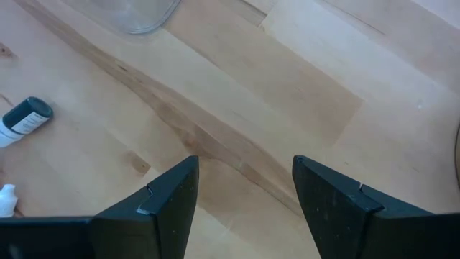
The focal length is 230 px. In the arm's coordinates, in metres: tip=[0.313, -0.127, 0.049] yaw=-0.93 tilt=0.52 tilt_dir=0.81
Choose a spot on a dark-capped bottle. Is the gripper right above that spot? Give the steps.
Dark-capped bottle: pixel (25, 119)
Spot straight below the gripper: (252, 167)
Offset right in the picture ≈ -0.158 m
Offset up in the picture ≈ 0.033 m
Picture right, in the arm's axes = (cos(yaw), sin(yaw)) = (cos(-0.93), sin(-0.93)) = (0.598, -0.802)
Picture up, in the arm's axes = (-sin(yaw), cos(yaw)) = (0.802, 0.598)
Move = offset right × picture right + offset up × picture up = -0.158 × (0.598, -0.802) + 0.033 × (0.802, 0.598) = (-0.068, 0.146) m
New position = tip + move = (0.313, -0.127) + (-0.068, 0.146) = (0.245, 0.019) m
Length of the move = √((-0.068)² + 0.146²) = 0.161 m
Lined up (within 0.02 m)? 0.161 ≥ 0.02, so no
